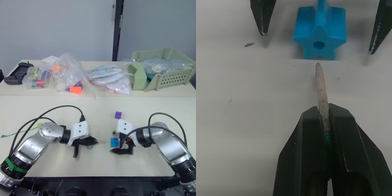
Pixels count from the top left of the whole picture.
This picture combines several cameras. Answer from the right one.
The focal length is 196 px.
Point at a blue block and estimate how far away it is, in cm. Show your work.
Position in the image: (320, 33)
Edge pixels: (294, 25), (346, 28)
Size in the image = √((346 − 294)² + (28 − 25)²) = 52 px
Physical size ≈ 3.2 cm
Depth = focal length × physical size / size in the image = 196 × 3.2 / 52 = 12.1 cm
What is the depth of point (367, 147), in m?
0.067
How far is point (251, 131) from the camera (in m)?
0.111
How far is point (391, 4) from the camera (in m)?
0.108
